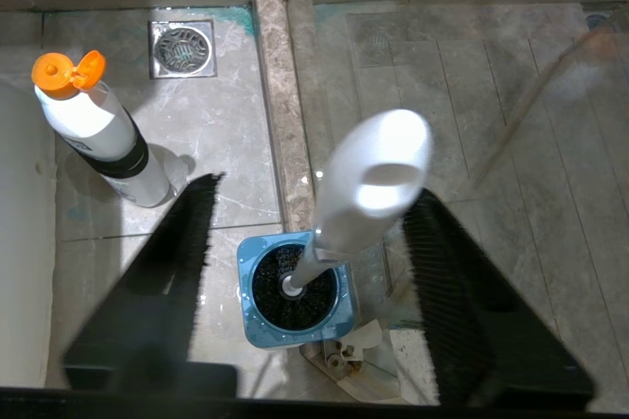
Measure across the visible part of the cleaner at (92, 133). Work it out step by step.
Real span ≈ 5.6 cm
Opposite edges: (70, 145), (128, 114)
Span in the image = √((128 − 70)² + (145 − 114)²) = 66 px
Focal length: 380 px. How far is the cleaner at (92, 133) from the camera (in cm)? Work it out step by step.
Distance = focal length × real span / span in the image = 380 × 5.6 / 66 = 32.2 cm
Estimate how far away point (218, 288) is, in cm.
50.3
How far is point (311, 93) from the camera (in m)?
0.53
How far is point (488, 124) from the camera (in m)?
0.59
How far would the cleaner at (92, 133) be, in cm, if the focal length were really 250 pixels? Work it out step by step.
Distance = focal length × real span / span in the image = 250 × 5.6 / 66 = 21.2 cm
